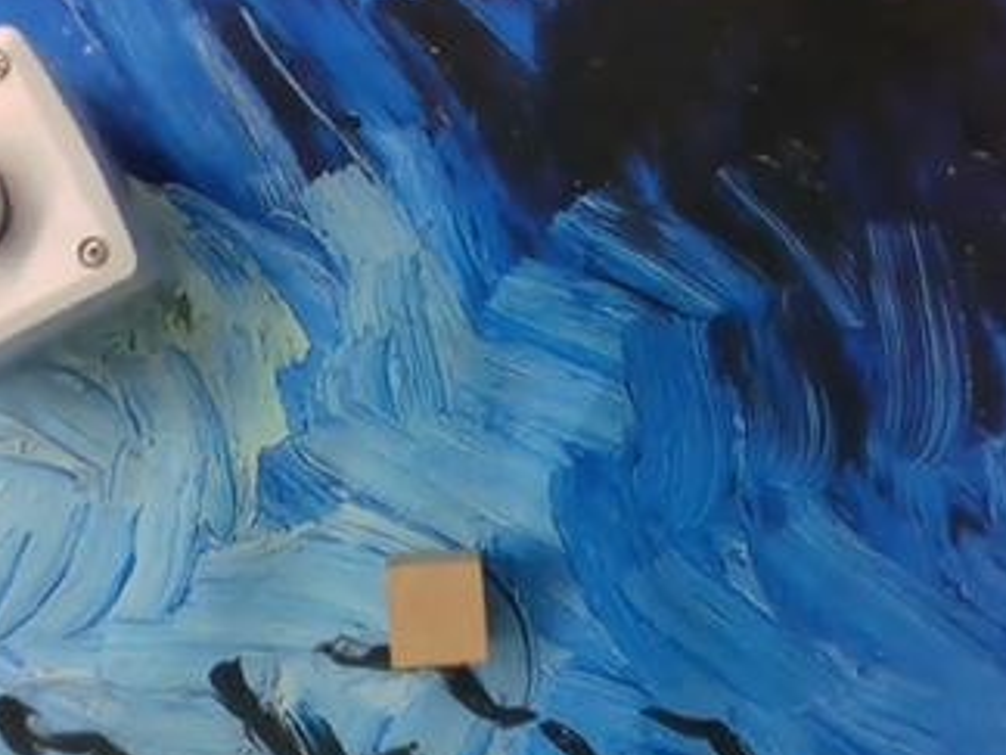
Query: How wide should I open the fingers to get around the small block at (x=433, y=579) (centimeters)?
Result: 2.7 cm
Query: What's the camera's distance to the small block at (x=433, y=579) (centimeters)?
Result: 40.6 cm
